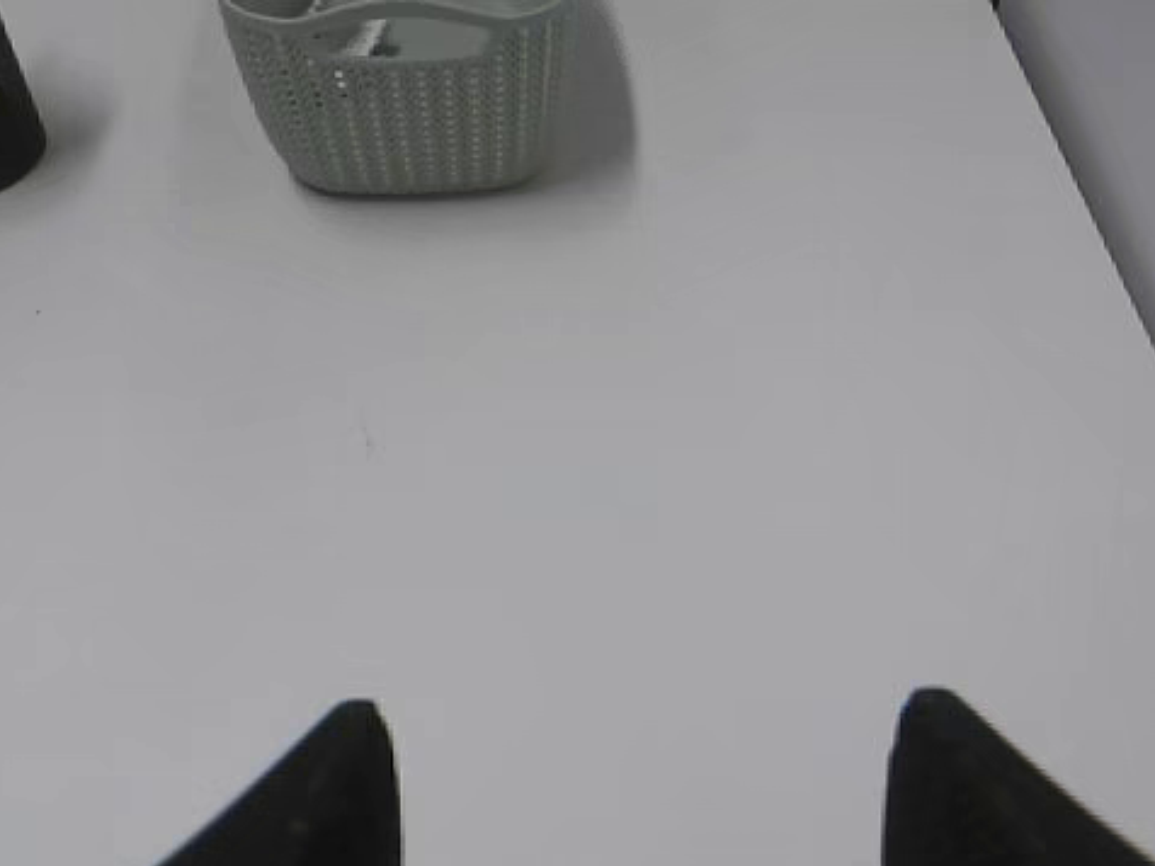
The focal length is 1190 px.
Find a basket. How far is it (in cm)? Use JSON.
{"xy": [404, 110], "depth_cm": 48.7}
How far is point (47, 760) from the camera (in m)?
0.36
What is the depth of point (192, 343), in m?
0.47
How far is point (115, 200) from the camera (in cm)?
52.1
